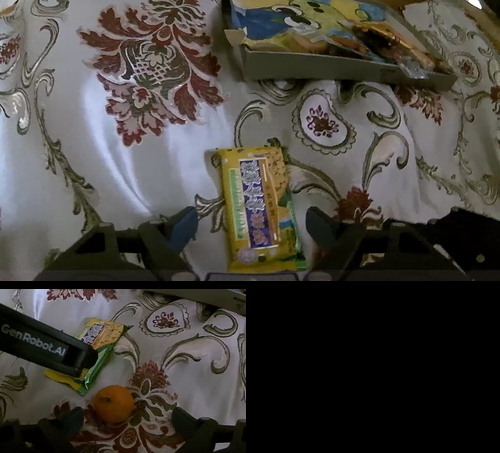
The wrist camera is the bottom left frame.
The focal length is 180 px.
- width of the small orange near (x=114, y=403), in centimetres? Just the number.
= 3.7
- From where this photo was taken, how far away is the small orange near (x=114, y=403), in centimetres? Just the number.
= 15.2
